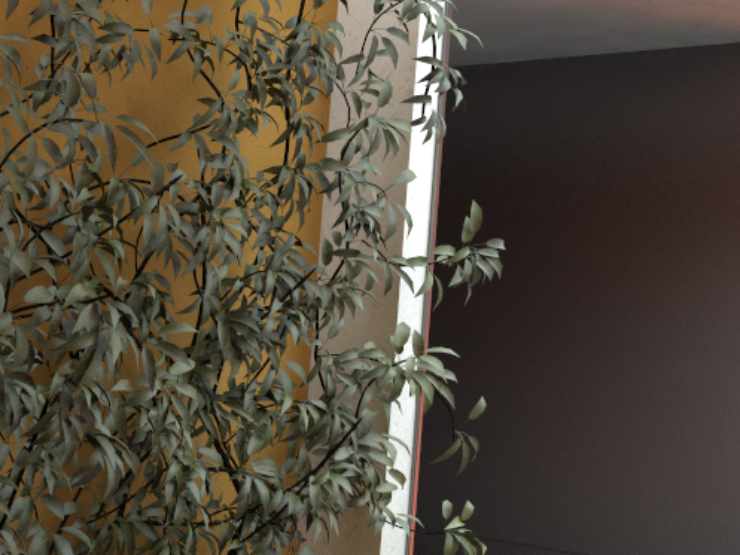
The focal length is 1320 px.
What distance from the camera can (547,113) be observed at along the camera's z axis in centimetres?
665

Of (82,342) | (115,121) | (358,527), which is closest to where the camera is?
(82,342)

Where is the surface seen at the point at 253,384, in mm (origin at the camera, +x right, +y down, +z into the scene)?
(-247, 228, 2800)

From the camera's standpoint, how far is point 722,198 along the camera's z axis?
20.1 feet

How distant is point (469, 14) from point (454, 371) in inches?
73.1

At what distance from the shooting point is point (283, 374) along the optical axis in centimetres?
287

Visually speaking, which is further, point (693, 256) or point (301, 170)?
point (693, 256)

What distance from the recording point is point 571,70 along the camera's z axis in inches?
260

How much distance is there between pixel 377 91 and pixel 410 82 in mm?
276

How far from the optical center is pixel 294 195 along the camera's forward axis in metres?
3.30

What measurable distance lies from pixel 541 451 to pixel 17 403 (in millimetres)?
4650

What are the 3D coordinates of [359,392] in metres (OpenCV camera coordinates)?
(-0.02, 0.26, 2.98)

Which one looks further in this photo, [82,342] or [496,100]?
[496,100]

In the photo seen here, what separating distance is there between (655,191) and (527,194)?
651mm

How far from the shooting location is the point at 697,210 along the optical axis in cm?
619

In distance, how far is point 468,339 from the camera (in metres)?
6.77

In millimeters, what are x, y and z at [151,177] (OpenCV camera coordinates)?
(-434, -198, 2597)

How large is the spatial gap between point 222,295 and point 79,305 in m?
1.00

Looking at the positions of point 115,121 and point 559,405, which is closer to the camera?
point 115,121

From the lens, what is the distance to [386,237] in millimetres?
3025

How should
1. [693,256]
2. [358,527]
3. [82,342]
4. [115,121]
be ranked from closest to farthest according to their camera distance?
1. [82,342]
2. [115,121]
3. [358,527]
4. [693,256]

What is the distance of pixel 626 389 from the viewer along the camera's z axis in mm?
6295

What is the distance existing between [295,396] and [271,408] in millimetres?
101
